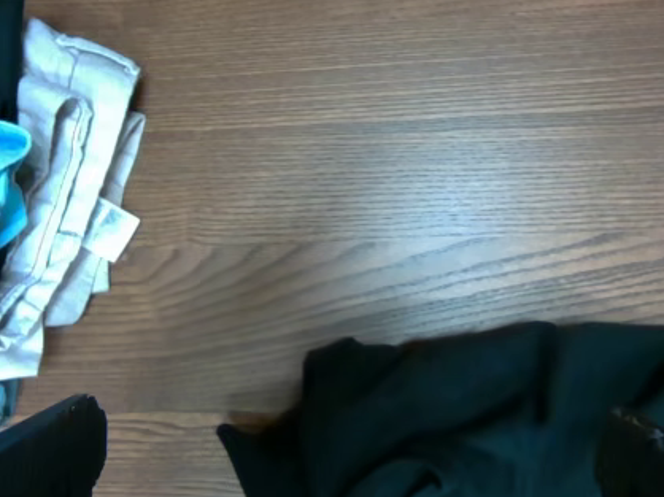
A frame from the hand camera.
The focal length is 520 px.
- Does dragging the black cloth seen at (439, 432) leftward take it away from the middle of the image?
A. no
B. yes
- A
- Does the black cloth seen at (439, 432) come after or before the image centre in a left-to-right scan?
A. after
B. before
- A
